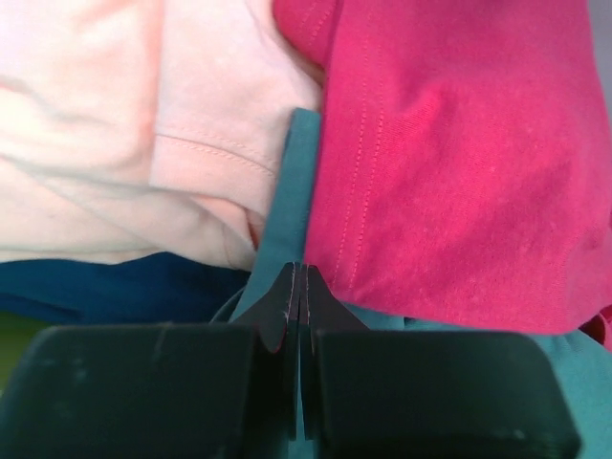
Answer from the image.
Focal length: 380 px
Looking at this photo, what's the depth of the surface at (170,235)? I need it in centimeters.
17.5 cm
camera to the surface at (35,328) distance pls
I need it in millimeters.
207 mm
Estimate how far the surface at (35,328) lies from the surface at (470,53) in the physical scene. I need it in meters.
0.257 m
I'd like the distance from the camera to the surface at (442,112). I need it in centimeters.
13.9 cm
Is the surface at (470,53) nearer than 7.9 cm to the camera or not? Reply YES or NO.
NO
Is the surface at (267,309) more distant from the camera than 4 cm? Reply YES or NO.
YES
